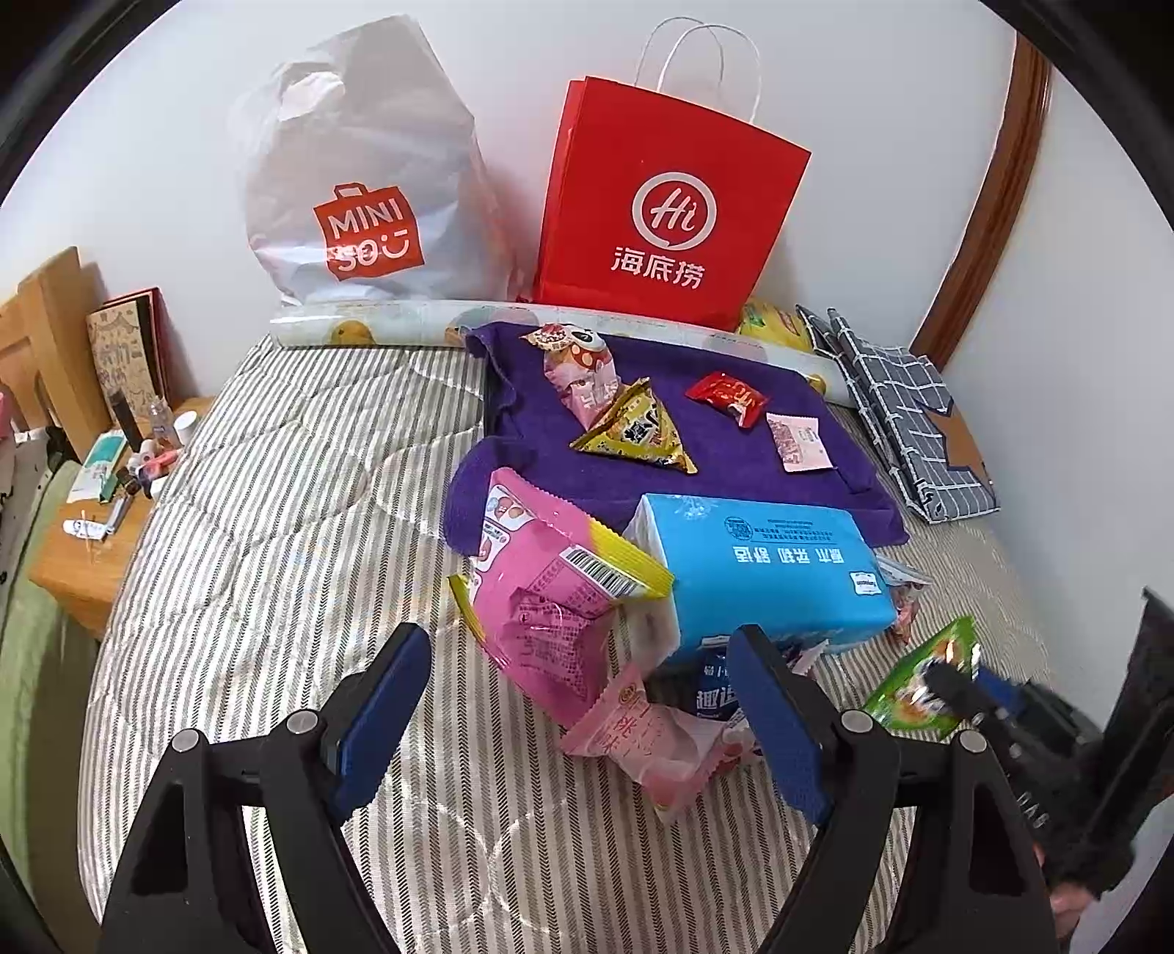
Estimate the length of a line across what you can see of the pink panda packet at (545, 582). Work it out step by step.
Actual span ≈ 8.4 cm
Edge pixels: (493, 662), (590, 517)
Span in pixels = √((590 − 493)² + (662 − 517)²) = 174 px
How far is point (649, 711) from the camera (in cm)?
18.2
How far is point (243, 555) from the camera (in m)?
0.217
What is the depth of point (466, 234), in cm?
33.4
